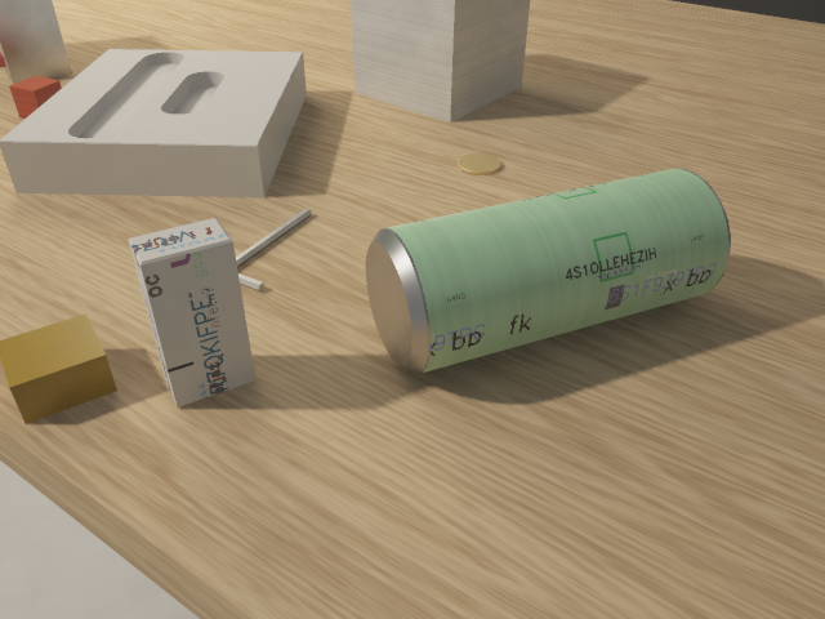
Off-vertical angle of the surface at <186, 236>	90 degrees
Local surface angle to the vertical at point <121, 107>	90 degrees
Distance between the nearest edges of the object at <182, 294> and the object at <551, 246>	4.8 cm
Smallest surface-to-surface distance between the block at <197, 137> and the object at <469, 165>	10.2 cm
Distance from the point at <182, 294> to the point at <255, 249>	10.4 cm
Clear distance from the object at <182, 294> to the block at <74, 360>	1.7 cm
